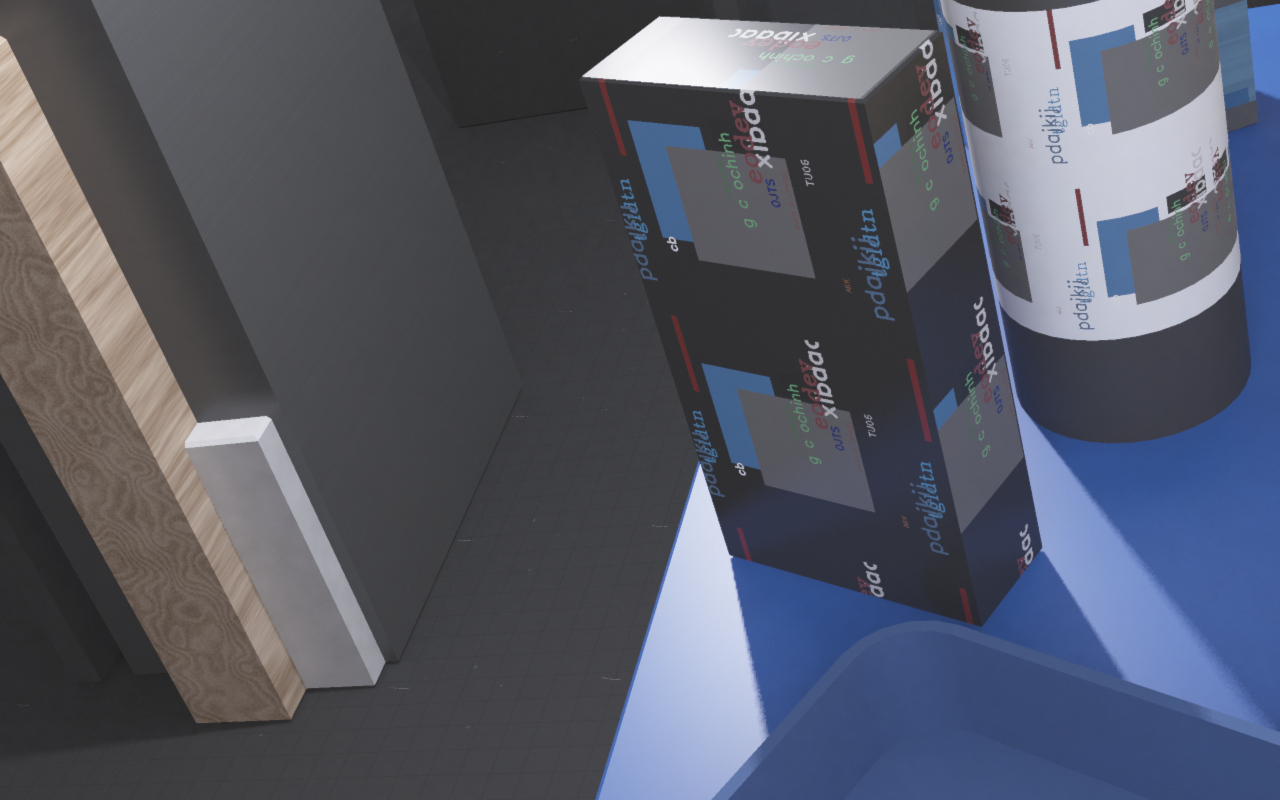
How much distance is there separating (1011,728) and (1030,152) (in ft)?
0.546

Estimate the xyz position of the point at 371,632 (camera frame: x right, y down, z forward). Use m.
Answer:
(-0.272, 0.235, 1.844)

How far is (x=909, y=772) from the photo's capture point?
1.589ft

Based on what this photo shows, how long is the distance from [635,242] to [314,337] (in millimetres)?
1280

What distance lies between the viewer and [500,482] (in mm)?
2083

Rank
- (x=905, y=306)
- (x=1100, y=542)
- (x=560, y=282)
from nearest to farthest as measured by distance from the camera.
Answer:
(x=905, y=306) < (x=1100, y=542) < (x=560, y=282)

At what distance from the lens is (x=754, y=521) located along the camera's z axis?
0.564 metres

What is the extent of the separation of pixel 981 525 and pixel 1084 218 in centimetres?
9.6

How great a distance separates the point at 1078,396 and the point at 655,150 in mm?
171

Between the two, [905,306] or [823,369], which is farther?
[823,369]

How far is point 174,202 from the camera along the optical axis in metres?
1.571

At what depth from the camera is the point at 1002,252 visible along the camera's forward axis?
0.564m

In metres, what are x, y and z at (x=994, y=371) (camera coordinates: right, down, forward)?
(0.098, -0.008, 0.505)

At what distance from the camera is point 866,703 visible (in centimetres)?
48.1

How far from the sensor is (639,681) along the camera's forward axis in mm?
547

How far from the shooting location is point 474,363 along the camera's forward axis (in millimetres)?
2107

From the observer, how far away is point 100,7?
1.478m

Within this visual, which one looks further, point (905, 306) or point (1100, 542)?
point (1100, 542)

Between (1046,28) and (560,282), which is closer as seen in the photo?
(1046,28)

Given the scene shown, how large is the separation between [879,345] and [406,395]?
148.6 cm

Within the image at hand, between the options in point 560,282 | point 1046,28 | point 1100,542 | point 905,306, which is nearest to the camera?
point 905,306

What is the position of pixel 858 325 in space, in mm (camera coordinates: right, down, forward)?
(58, -20, 482)

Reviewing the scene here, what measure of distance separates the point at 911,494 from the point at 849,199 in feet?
0.316
